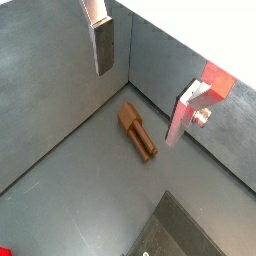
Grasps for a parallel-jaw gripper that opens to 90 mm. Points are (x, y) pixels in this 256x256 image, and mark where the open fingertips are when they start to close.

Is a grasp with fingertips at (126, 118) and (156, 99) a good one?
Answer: No

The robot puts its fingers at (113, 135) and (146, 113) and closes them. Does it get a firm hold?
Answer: Yes

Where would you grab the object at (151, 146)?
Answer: [[115, 129], [147, 129]]

